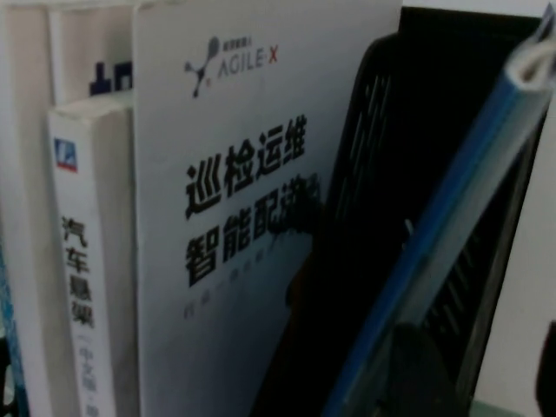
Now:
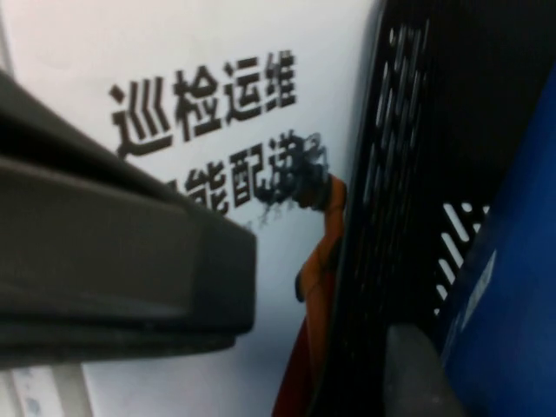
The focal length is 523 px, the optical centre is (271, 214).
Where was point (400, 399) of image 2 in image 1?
on the gripper
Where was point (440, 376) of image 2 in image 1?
on the gripper
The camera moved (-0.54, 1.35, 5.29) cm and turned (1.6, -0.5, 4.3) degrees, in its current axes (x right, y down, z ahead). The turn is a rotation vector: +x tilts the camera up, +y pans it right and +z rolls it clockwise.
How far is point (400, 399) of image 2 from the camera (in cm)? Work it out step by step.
Match in image 1: it moves with the camera, so can't triangulate
Estimated depth ≈ 8.2 cm
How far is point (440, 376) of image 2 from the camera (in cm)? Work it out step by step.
Match in image 1: it moves with the camera, so can't triangulate
Estimated depth ≈ 8.9 cm
